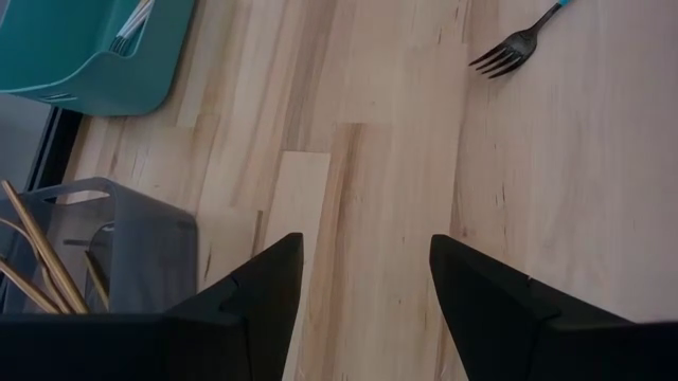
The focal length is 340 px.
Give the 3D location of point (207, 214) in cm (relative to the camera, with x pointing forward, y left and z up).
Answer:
(28.8, 11.3, -1.7)

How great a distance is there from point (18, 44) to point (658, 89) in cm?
50.7

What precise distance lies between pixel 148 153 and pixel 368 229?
225 millimetres

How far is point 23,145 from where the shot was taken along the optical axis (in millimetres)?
356

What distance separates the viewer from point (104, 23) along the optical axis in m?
0.375

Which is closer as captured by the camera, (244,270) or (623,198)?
(244,270)

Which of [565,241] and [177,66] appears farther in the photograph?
[177,66]

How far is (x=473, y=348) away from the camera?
8.1 cm

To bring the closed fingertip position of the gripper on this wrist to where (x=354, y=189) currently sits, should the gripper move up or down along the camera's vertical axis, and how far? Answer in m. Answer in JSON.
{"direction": "up", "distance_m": 0.022}

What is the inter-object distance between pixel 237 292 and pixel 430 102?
0.220 m

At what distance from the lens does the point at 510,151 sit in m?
0.226

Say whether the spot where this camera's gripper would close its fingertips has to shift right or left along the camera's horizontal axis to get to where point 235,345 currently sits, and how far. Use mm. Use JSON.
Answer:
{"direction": "left", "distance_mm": 27}

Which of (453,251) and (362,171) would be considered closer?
(453,251)

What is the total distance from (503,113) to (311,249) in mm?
165

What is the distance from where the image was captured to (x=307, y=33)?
298 mm

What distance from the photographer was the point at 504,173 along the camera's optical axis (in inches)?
8.83

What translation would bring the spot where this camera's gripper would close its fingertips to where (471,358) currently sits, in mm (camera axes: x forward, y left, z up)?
(-28, -21, -20)

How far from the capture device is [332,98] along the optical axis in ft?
0.906

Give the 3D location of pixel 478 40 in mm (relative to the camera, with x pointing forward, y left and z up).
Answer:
(250, -101, 112)

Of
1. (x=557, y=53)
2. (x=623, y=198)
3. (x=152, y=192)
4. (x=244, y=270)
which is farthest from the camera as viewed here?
(x=152, y=192)

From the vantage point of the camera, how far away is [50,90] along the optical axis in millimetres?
264

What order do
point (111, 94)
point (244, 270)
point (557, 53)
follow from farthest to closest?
point (111, 94) → point (557, 53) → point (244, 270)

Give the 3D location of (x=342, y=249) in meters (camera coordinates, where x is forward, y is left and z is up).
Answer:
(0.246, -0.001, -0.040)

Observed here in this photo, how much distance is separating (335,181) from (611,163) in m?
0.178

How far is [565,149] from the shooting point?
0.216 meters

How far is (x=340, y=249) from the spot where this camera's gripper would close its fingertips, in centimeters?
13.9

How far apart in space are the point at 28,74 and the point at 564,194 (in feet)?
1.497
